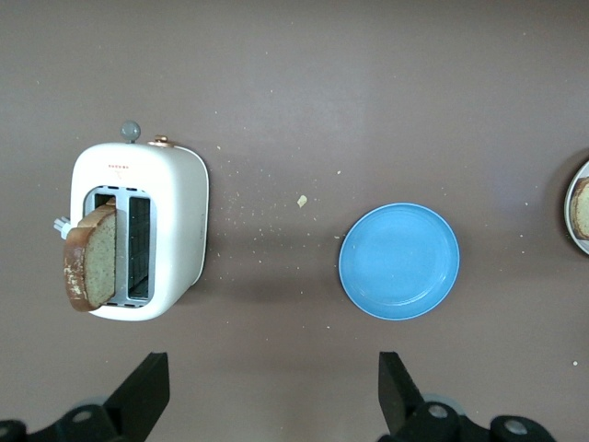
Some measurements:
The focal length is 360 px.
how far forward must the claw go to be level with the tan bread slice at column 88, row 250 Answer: Around 208 mm.
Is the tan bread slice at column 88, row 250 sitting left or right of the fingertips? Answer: Left.
